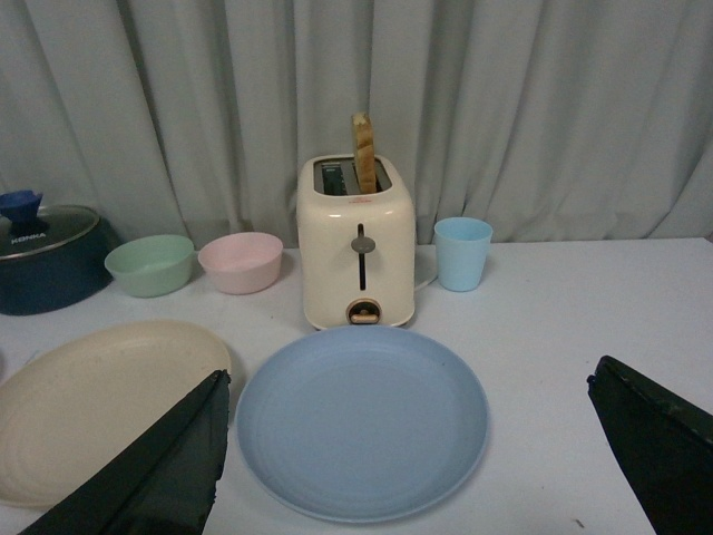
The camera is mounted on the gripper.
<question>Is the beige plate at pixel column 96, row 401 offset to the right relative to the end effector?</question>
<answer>No</answer>
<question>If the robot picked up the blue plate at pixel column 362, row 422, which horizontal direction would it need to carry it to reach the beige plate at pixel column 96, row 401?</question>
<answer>Left</answer>
